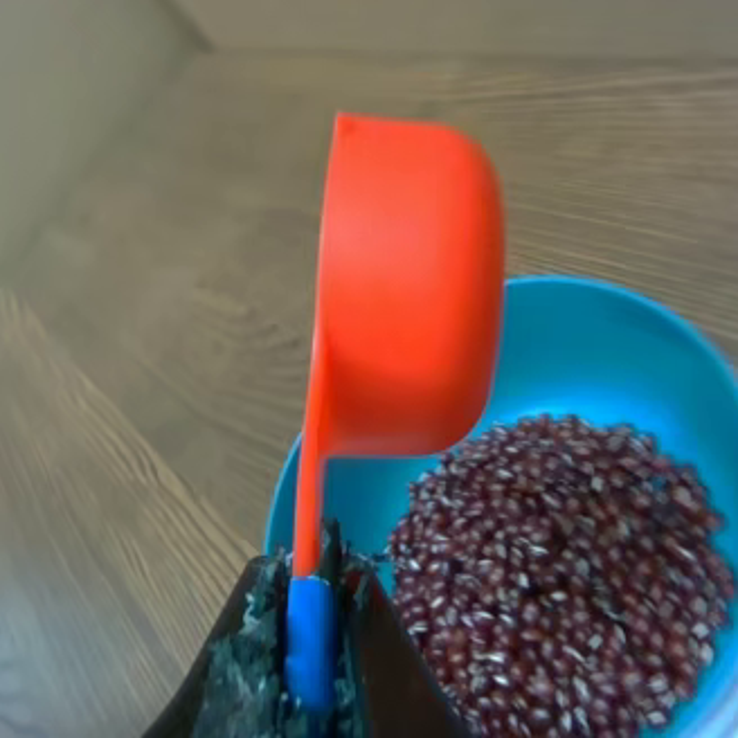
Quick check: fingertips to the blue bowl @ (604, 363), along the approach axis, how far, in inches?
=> around 6.6 in
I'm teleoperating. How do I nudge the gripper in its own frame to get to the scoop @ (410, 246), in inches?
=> 0.4 in to the right, 1.6 in up, 1.0 in forward
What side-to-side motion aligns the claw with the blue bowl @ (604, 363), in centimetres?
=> 9.9 cm to the right
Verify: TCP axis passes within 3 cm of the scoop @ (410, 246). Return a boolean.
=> false
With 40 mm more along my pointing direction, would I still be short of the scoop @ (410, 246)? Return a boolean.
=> false
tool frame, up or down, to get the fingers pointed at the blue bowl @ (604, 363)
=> down
